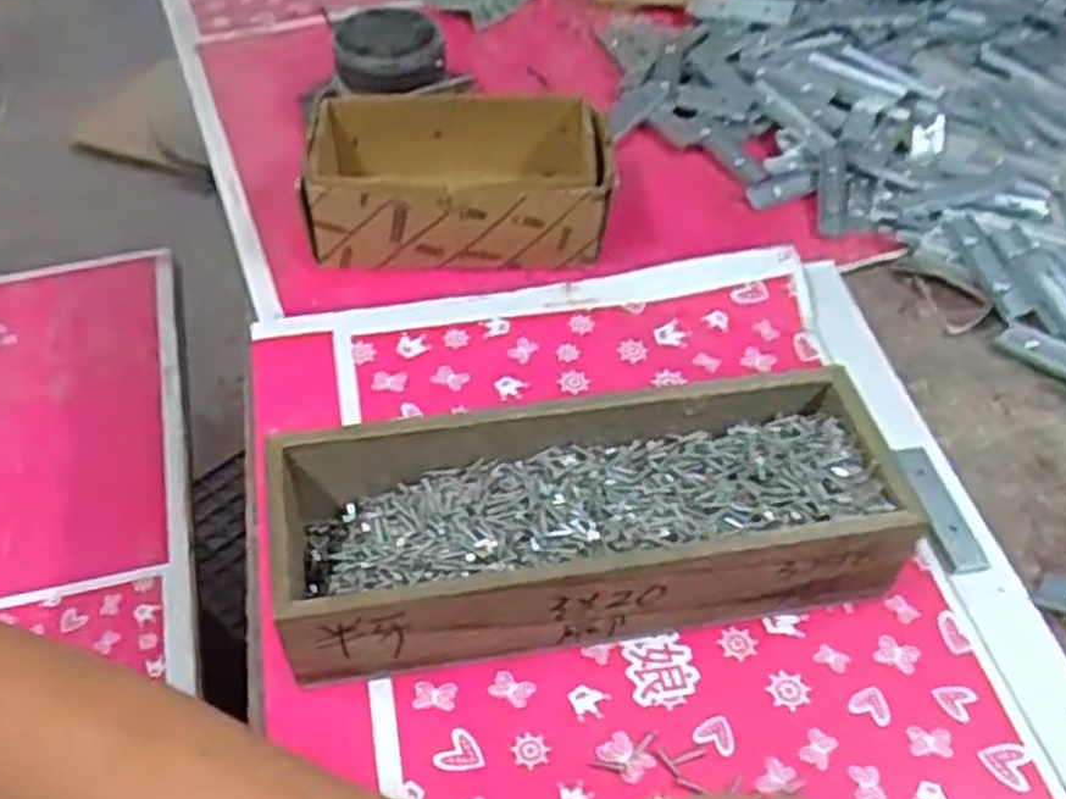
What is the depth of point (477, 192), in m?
0.596
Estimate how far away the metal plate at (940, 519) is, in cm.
50.4
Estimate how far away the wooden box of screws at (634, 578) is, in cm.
45.2
